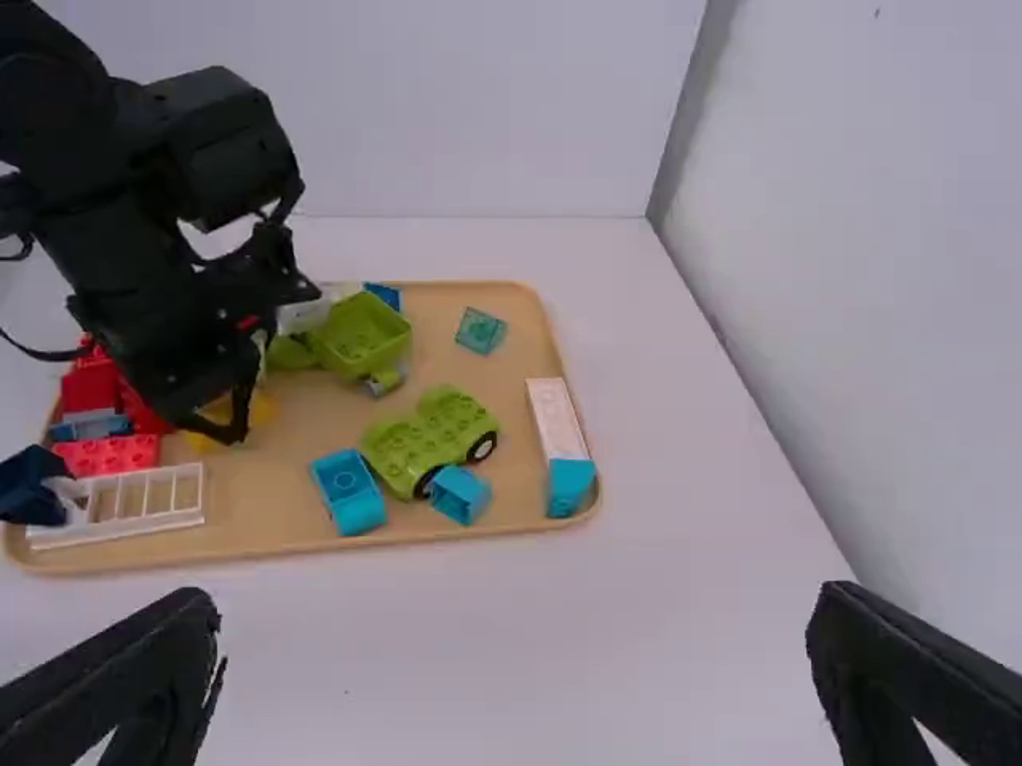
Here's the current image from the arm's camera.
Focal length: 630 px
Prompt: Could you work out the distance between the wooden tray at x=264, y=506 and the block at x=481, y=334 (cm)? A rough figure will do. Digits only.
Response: 22

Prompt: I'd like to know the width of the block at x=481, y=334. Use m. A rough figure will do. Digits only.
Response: 0.04

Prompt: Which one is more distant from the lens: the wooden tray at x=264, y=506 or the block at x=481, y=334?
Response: block

